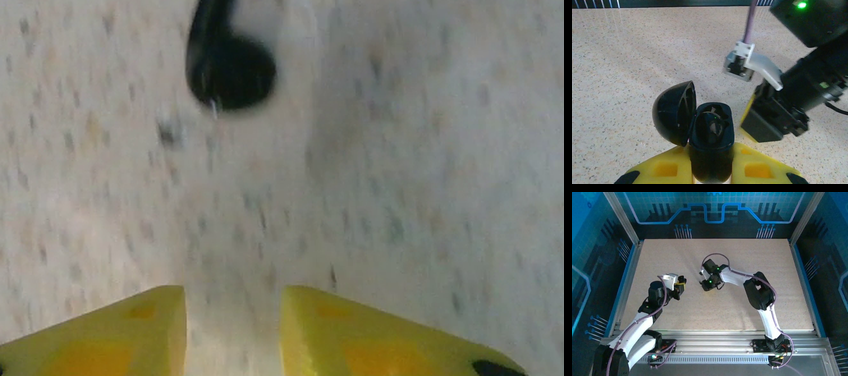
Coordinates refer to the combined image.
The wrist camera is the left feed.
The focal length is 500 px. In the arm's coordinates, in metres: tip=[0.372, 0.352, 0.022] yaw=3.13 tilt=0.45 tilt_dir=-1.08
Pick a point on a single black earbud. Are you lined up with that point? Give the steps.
Single black earbud: at (225, 45)
Going straight down, the gripper lands at: (242, 290)
Offset right in the picture ≈ -0.001 m
Offset up in the picture ≈ 0.049 m
Picture right, in the arm's axes = (cos(yaw), sin(yaw)) = (cos(3.13), sin(3.13)) = (-1.000, 0.012)
Picture up, in the arm's axes = (-sin(yaw), cos(yaw)) = (-0.012, -1.000)
Move = offset right × picture right + offset up × picture up = -0.001 × (-1.000, 0.012) + 0.049 × (-0.012, -1.000) = (0.000, -0.049) m
New position = tip + move = (0.372, 0.352) + (0.000, -0.049) = (0.372, 0.303) m
Distance to move = √(0.000² + (-0.049)²) = 0.049 m
Lined up (within 0.02 m)? 0.049 ≥ 0.02, so no
